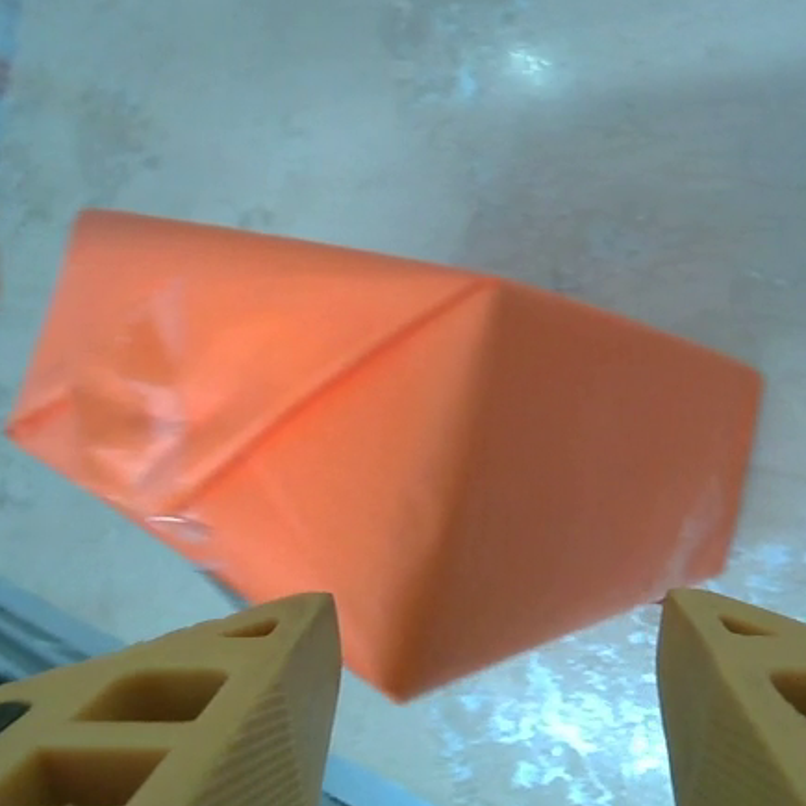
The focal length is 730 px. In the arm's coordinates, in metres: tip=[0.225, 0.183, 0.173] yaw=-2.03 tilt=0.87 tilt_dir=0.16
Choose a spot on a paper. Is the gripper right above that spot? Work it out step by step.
Paper: at (462, 460)
Spot straight below the gripper: (801, 558)
Gap right in the image ≈ -0.018 m
Gap up in the image ≈ 0.022 m
Image right, in the arm's axes = (cos(yaw), sin(yaw)) = (cos(-2.03), sin(-2.03)) = (-0.443, -0.896)
Image up, in the arm's axes = (-sin(yaw), cos(yaw)) = (0.896, -0.443)
Move = gap right × image right + gap up × image up = -0.018 × (-0.443, -0.896) + 0.022 × (0.896, -0.443) = (0.028, 0.006) m
New position = tip + move = (0.225, 0.183) + (0.028, 0.006) = (0.253, 0.189) m
Length of the move = √(0.028² + 0.006²) = 0.029 m
Lined up (within 0.02 m)? 0.029 ≥ 0.02, so no
